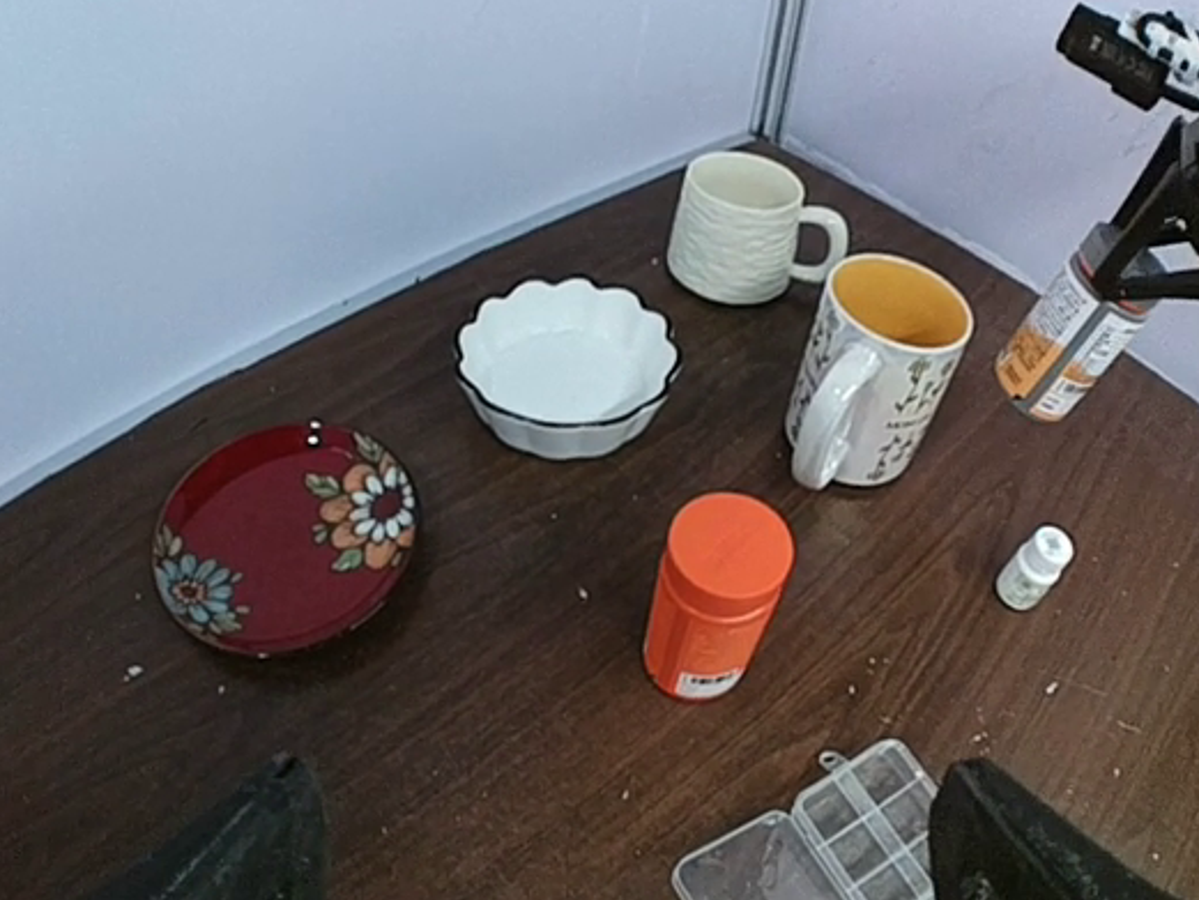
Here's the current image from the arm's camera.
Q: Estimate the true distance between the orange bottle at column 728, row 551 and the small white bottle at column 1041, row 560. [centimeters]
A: About 20.9 centimeters apart.
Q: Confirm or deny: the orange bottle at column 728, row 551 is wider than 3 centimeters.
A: yes
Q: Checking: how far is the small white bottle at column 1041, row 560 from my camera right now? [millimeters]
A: The small white bottle at column 1041, row 560 sits about 385 millimeters away.
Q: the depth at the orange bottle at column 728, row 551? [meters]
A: Looks like 0.305 meters.
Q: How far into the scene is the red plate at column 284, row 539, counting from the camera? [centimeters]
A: That's 40.4 centimeters.
